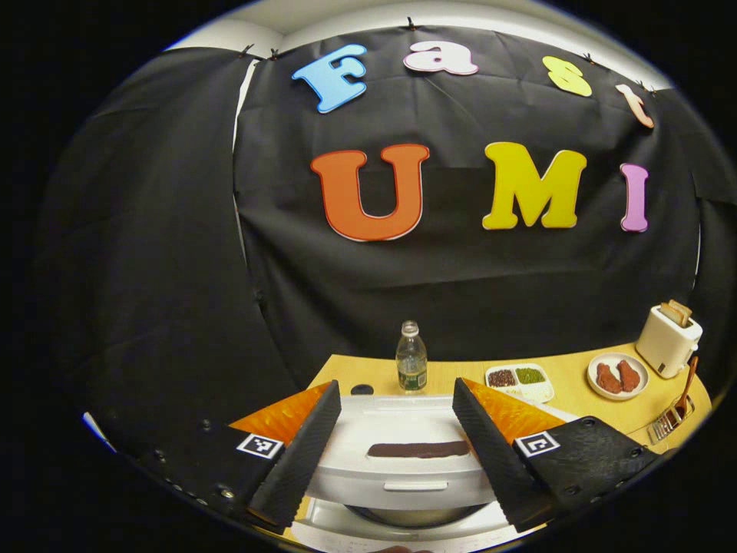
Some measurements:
Question: Need depth of the point at (517, 313) from the camera. Give it in centimeters. A rough figure will do.
Answer: 64 centimetres

Question: Need depth of the point at (477, 298) from the camera. Give it in centimeters. A rough figure will do.
Answer: 65 centimetres

Question: Need depth of the point at (573, 269) from the camera. Give it in centimeters. A rough figure will do.
Answer: 55 centimetres

Question: Need depth of the point at (530, 354) from the camera. Give it in centimeters. A rough figure will do.
Answer: 67 centimetres

